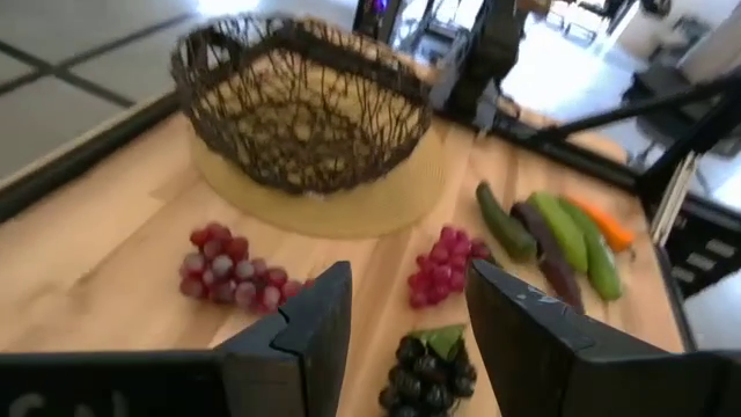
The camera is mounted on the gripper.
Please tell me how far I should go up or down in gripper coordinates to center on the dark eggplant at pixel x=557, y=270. The up/down offset of the dark eggplant at pixel x=557, y=270 from the tool axis, in the end effector's frame, is 17.2 centimeters down.
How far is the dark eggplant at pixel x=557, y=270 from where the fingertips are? The straight-line distance between the gripper tips and the dark eggplant at pixel x=557, y=270 is 42.0 centimeters.
